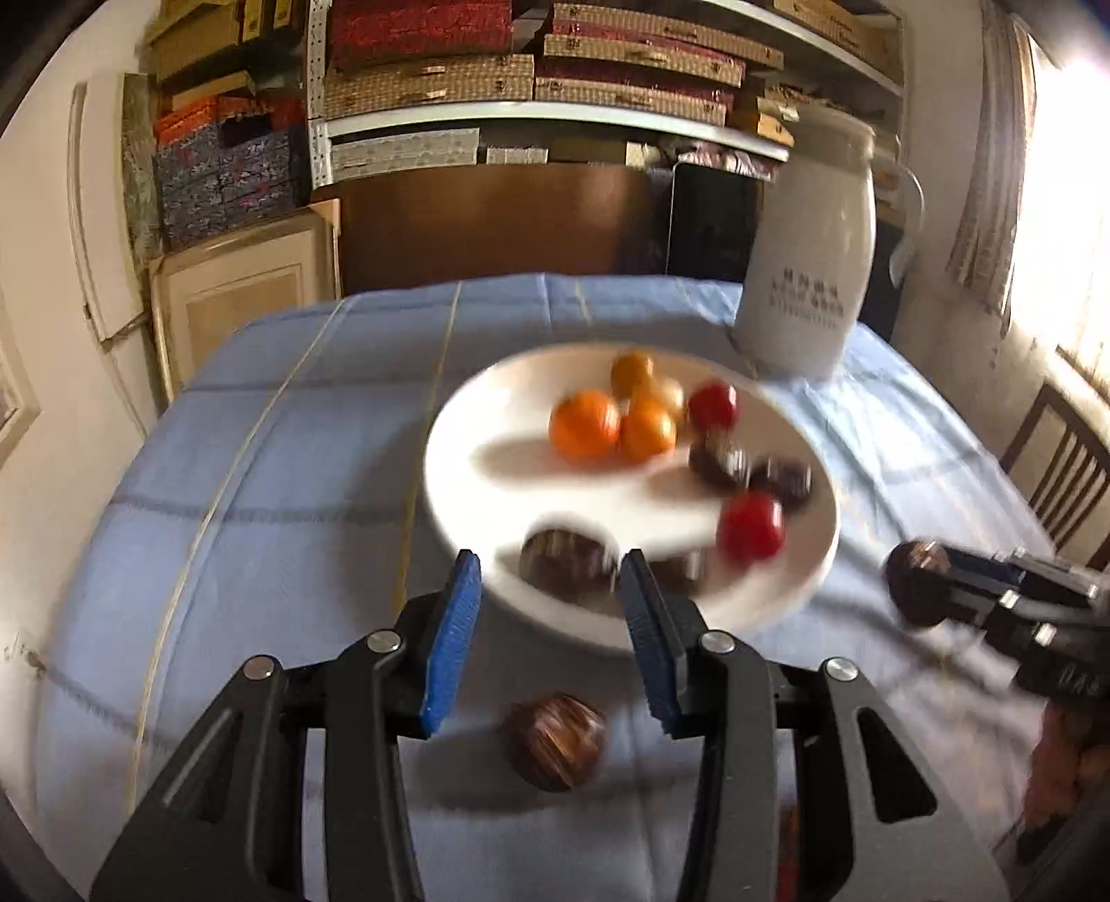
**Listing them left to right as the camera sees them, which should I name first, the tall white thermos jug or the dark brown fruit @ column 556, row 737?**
the dark brown fruit

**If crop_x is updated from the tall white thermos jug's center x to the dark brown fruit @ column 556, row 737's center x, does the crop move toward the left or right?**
left

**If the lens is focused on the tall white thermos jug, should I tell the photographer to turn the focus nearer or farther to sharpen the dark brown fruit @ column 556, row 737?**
nearer

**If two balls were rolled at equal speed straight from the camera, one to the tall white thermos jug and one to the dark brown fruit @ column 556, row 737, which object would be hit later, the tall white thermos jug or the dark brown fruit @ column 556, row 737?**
the tall white thermos jug

